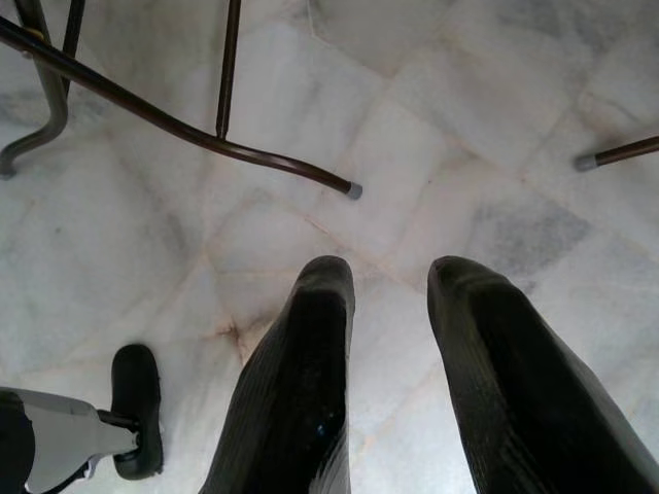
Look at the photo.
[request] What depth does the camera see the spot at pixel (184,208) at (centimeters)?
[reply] The spot at pixel (184,208) has a depth from the camera of 72.5 cm.
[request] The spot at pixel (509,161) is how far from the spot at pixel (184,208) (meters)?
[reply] The spot at pixel (184,208) and the spot at pixel (509,161) are 0.566 m apart.
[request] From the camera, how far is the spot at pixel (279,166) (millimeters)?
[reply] The camera is separated from the spot at pixel (279,166) by 619 mm.
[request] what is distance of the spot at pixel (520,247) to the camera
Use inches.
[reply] The z-distance from the camera to the spot at pixel (520,247) is 26.8 in.
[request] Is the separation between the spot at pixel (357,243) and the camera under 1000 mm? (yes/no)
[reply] Yes
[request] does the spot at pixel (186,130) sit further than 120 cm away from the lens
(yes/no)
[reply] No
